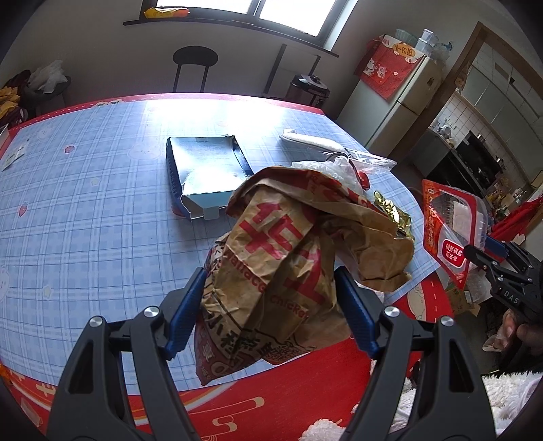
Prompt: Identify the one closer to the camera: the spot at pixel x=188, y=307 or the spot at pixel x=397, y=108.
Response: spot at pixel x=188, y=307

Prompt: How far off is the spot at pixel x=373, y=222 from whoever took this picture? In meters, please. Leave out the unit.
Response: 0.110

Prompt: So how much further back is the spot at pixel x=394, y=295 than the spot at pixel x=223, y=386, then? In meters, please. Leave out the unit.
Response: 0.143

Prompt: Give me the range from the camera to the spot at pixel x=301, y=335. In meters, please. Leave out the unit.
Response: 0.093

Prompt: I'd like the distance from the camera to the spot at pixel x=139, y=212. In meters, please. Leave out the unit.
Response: 0.251

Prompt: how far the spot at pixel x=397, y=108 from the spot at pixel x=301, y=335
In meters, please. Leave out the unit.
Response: 1.778

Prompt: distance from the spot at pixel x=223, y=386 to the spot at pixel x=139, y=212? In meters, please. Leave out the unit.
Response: 0.246

